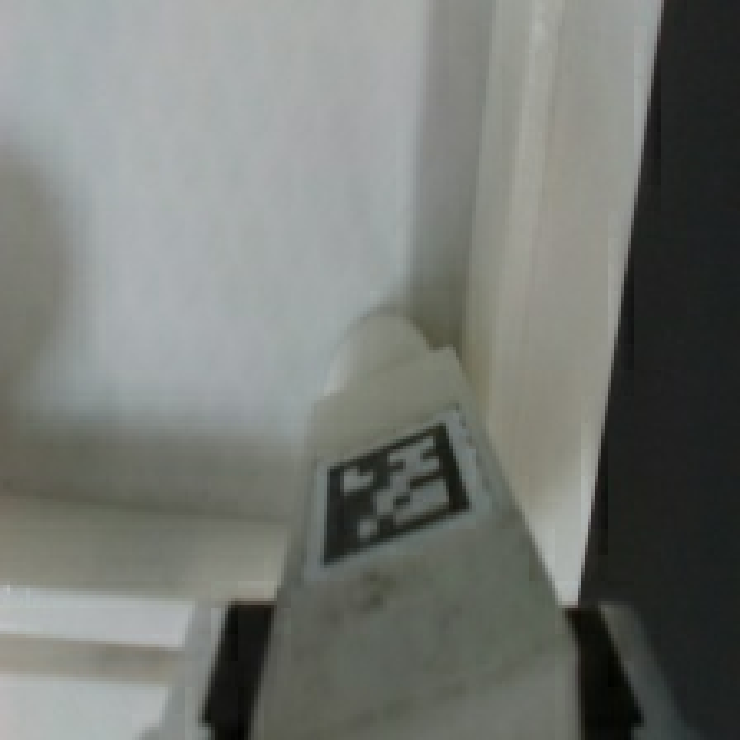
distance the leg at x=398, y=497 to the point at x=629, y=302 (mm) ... 96
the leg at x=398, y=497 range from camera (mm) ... 75
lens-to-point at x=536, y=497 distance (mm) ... 119
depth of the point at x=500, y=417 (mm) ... 115
